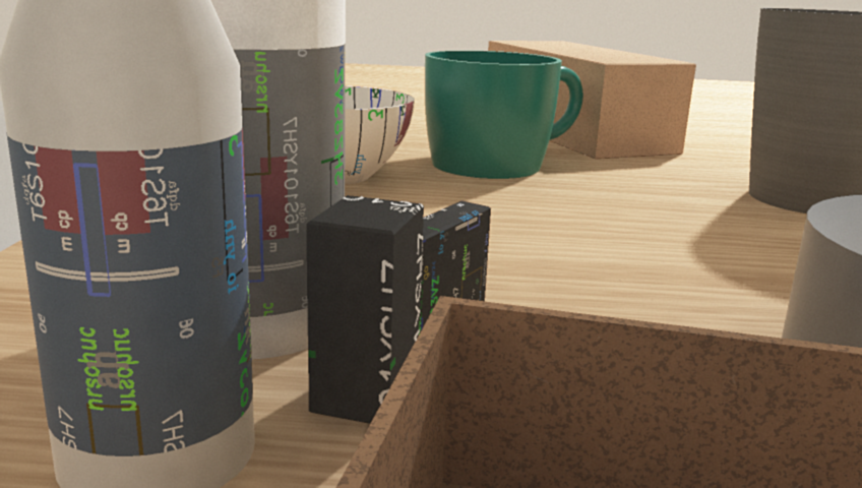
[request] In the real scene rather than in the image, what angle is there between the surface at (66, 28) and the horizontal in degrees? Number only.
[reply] 68
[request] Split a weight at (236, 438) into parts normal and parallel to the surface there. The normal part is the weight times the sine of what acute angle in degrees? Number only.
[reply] 0
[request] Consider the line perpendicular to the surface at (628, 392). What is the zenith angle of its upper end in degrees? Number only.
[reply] 90
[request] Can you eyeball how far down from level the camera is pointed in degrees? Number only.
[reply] 19
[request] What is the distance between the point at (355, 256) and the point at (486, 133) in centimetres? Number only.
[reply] 28.7
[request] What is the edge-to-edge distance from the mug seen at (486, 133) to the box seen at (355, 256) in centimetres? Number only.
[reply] 25.5
